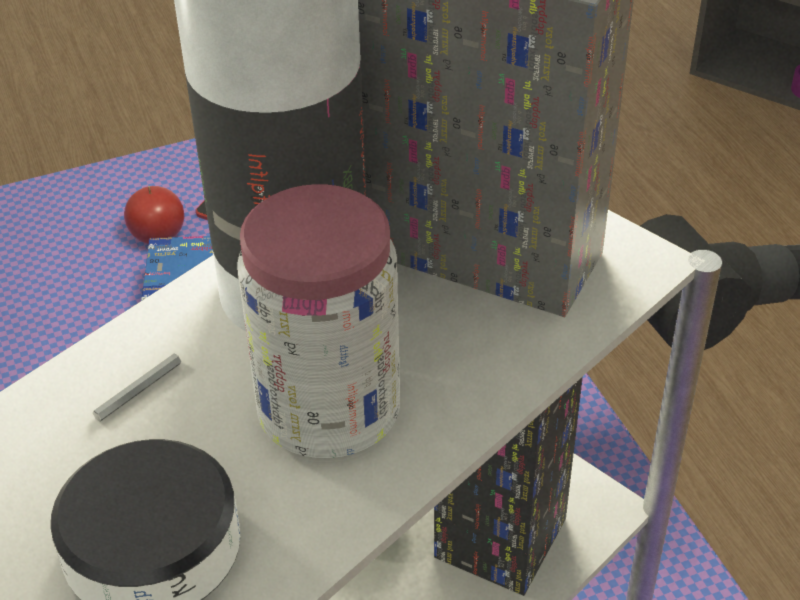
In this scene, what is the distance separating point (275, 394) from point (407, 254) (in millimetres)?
161

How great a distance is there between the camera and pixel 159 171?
163.2cm

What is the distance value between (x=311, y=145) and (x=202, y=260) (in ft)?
2.63

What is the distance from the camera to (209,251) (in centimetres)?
142.8

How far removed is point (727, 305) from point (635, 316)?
46.9 cm

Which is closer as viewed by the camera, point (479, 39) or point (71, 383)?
point (479, 39)

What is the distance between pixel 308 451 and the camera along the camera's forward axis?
2.139 feet

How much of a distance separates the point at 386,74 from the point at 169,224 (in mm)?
855

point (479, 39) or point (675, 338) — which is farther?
point (675, 338)

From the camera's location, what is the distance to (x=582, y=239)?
2.342 ft

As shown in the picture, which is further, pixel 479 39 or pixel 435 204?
pixel 435 204

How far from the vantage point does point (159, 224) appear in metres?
1.49

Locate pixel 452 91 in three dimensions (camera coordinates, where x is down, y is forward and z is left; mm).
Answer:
(-108, 667, -27)

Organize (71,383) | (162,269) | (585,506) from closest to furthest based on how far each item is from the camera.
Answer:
(71,383)
(585,506)
(162,269)

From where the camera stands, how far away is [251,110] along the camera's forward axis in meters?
0.62

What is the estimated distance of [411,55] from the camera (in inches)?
26.15

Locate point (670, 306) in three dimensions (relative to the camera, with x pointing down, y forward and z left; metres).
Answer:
(0.006, 1.152, -0.241)

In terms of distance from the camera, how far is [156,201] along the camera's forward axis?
4.883 feet

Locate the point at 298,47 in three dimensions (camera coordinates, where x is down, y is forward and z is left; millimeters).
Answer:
(-117, 597, 47)

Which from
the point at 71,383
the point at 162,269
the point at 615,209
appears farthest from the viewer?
the point at 615,209

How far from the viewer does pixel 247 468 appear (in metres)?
0.66

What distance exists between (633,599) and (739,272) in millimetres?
351

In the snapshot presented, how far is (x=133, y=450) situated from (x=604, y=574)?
2.186 feet
